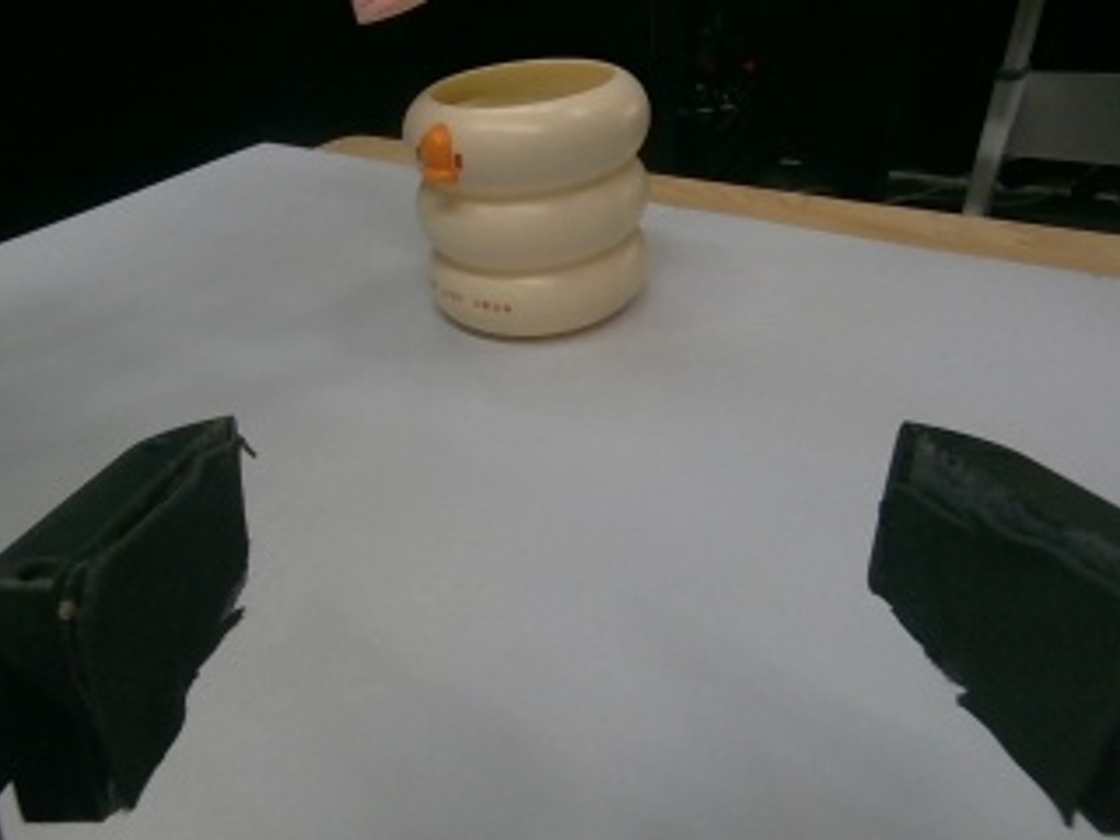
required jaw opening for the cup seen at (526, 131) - 10 cm
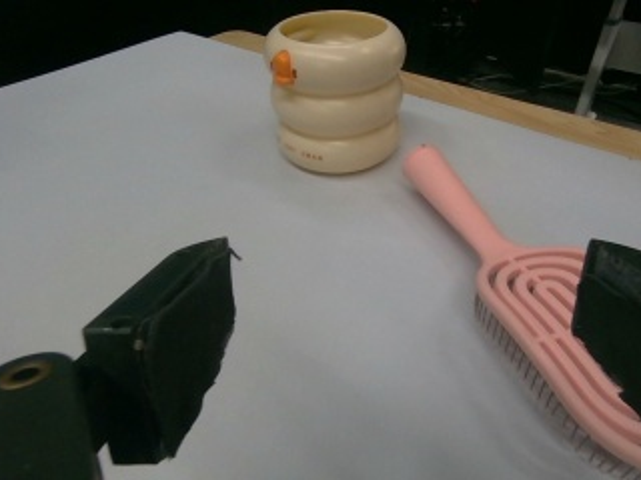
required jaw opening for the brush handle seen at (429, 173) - 2 cm
